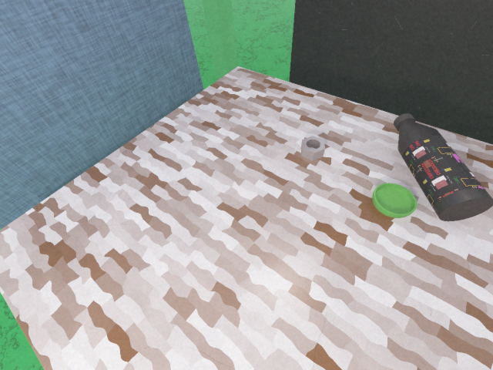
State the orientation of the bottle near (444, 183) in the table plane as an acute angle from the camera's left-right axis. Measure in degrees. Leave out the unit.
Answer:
88
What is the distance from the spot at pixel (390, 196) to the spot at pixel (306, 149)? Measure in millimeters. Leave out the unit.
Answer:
150
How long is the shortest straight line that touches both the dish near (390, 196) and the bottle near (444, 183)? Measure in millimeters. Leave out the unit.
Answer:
14
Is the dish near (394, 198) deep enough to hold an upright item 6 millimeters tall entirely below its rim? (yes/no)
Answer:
Yes
